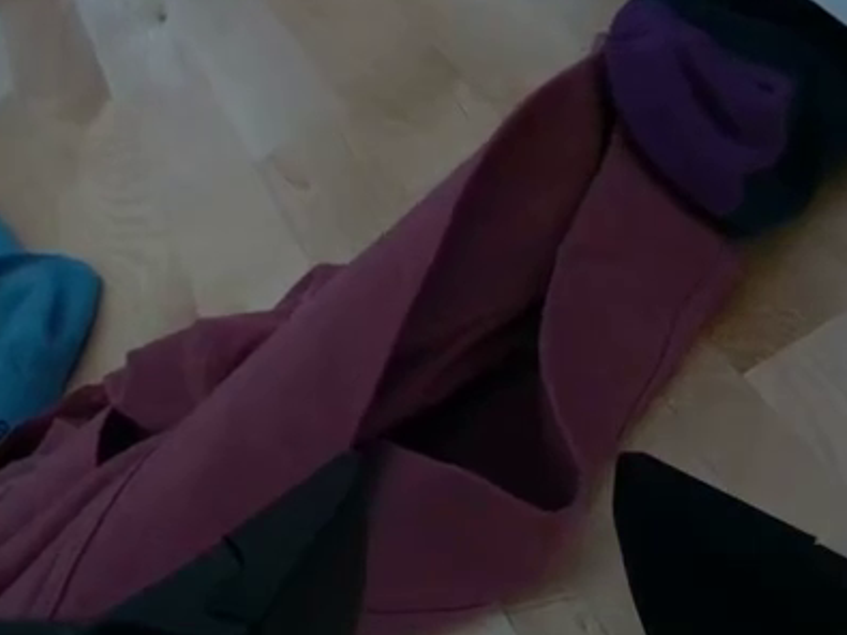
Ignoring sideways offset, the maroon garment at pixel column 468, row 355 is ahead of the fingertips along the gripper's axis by 5.9 centimetres.
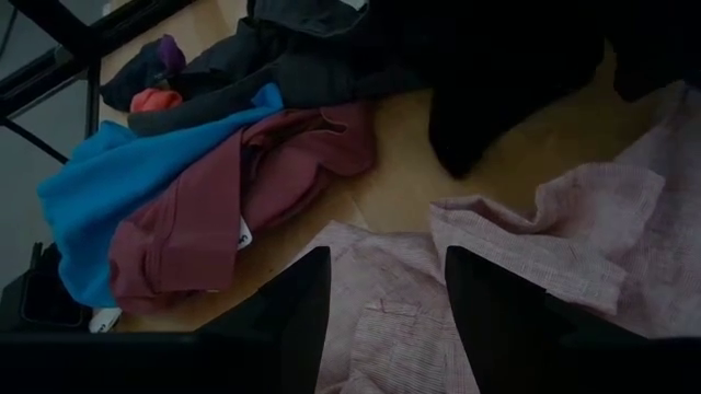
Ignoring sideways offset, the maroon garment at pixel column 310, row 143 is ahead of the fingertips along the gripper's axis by 17.2 centimetres.
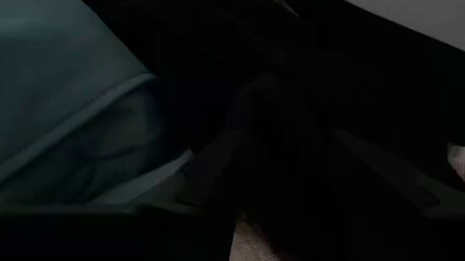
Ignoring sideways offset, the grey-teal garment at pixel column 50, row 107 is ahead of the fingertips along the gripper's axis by 4.5 centimetres.
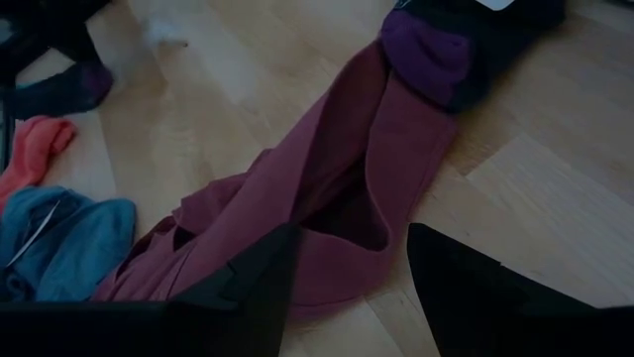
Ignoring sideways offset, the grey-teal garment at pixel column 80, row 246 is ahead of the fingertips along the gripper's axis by 11.4 centimetres.
